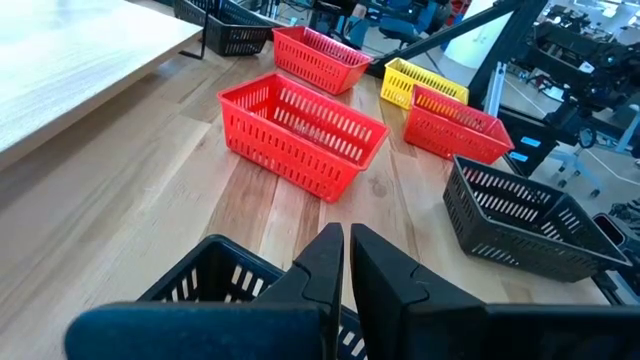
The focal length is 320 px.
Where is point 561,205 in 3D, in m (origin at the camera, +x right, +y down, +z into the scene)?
(0.284, 0.027, 0.381)

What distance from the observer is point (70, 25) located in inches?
13.21

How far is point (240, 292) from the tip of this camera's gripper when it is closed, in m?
0.10

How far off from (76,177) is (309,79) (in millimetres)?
381

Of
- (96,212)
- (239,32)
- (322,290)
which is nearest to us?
(322,290)

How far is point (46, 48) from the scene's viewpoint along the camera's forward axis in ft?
0.94

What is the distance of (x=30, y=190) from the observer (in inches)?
8.85

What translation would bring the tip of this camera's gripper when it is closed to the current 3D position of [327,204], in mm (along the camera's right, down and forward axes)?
(-5, 2, 206)

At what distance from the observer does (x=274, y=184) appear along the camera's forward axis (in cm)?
31.3

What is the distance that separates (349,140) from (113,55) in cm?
25.6

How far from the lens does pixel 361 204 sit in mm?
332

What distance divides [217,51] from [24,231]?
1.308 feet

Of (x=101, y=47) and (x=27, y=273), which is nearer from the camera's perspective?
(x=27, y=273)

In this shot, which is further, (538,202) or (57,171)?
(538,202)

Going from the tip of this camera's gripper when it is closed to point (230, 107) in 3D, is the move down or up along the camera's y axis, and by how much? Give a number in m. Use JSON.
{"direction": "up", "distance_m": 0.089}

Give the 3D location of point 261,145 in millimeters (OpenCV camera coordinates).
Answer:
(-58, -36, 309)

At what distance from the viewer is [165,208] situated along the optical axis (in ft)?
0.82

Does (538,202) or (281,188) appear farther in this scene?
(538,202)

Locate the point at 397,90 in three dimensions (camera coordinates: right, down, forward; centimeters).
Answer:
(13.5, -16.6, 58.1)

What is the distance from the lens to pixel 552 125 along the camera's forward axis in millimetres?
759

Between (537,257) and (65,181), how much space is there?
16.24 inches

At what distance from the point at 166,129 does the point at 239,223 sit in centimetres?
14.2

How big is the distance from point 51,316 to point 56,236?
57mm

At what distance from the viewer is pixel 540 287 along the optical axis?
320 mm

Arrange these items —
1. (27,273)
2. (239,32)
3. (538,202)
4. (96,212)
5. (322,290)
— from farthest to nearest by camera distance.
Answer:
(239,32) → (538,202) → (96,212) → (27,273) → (322,290)

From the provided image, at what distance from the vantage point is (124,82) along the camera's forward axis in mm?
296

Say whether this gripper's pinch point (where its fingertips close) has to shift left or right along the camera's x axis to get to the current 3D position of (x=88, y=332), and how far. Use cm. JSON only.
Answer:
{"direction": "left", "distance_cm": 3.5}
